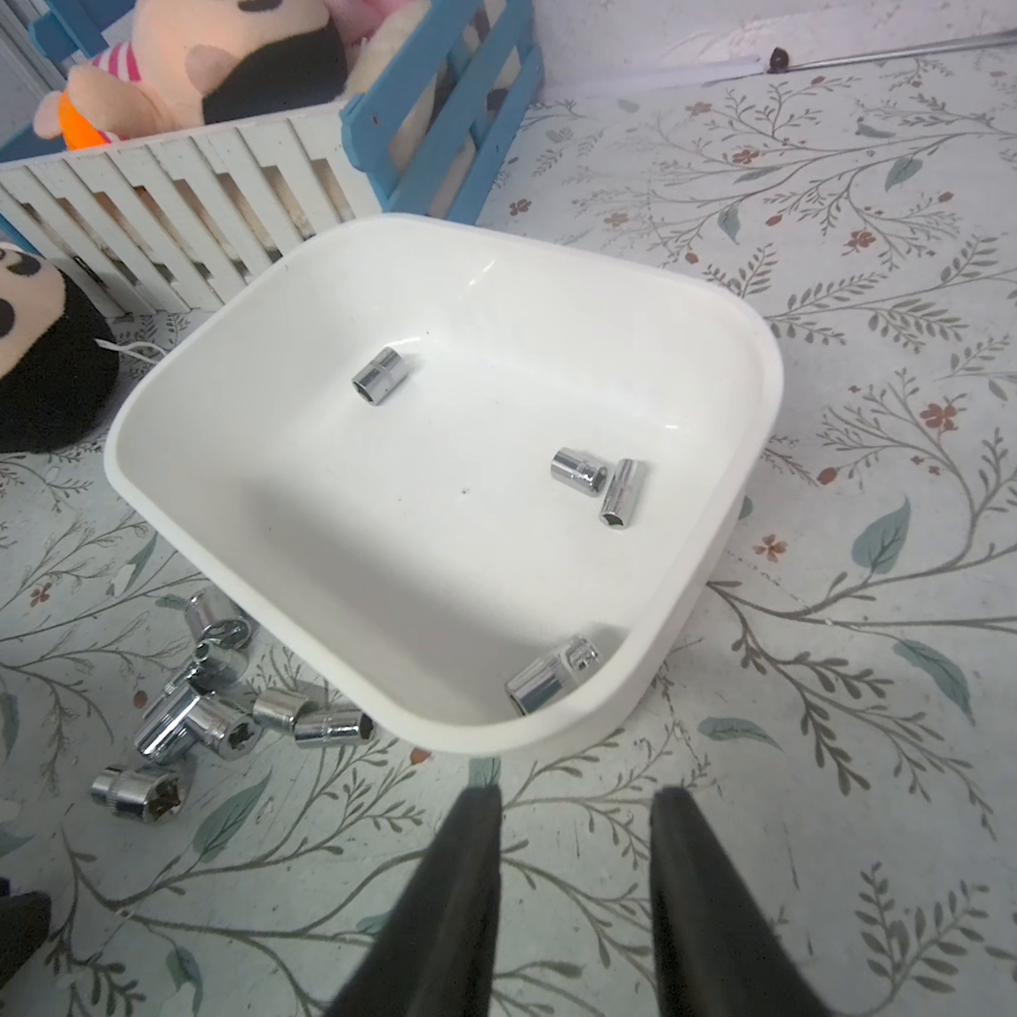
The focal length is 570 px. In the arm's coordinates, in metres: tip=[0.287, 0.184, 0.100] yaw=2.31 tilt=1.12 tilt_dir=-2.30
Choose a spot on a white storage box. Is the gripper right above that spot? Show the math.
White storage box: at (768, 369)
Spot straight below the gripper: (643, 883)
Gap right in the image ≈ 0.055 m
Gap up in the image ≈ 0.115 m
Image right, in the arm's axes = (cos(yaw), sin(yaw)) = (cos(2.31), sin(2.31)) = (-0.674, 0.739)
Image up, in the arm's axes = (-sin(yaw), cos(yaw)) = (-0.739, -0.674)
Move = gap right · image right + gap up · image up = 0.055 · (-0.674, 0.739) + 0.115 · (-0.739, -0.674) = (-0.122, -0.037) m
Goal = tip + move = (0.287, 0.184) + (-0.122, -0.037) = (0.165, 0.147) m
Length of the move = √((-0.122)² + (-0.037)²) = 0.127 m
Lined up (within 0.02 m)? 0.127 ≥ 0.02, so no
